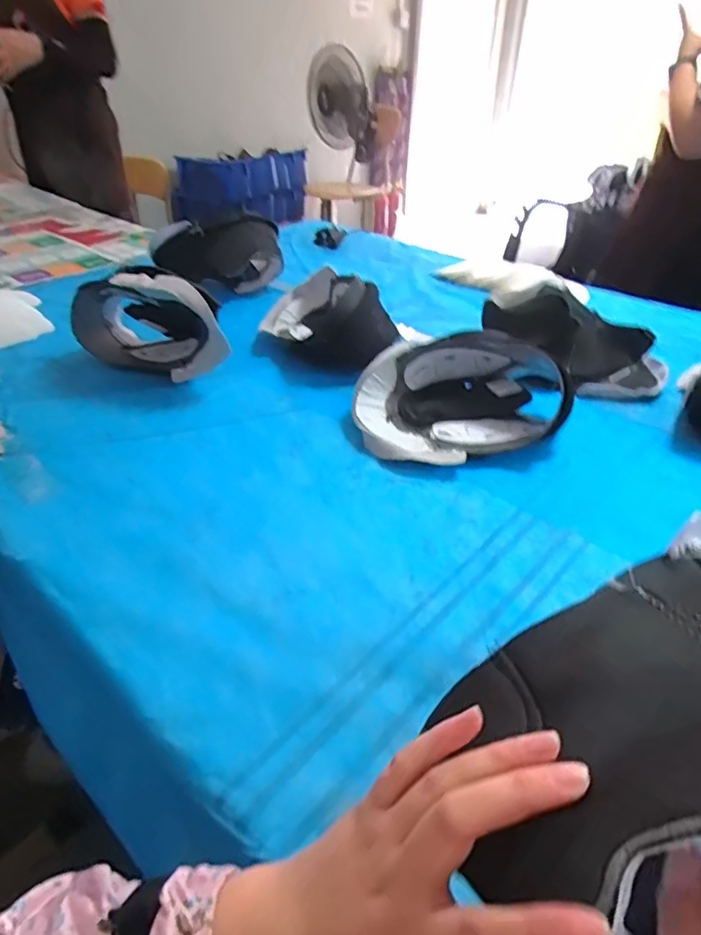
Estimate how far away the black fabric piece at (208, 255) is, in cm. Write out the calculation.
Edges: (153, 262), (280, 248)
Real size ≈ 27.3 cm
Size in the image = √((280 - 153)² + (262 - 248)²) = 128 px
Focal length ≈ 570 px
Distance = focal length × real size / size in the image = 570 × 27.3 / 128 = 121.6 cm
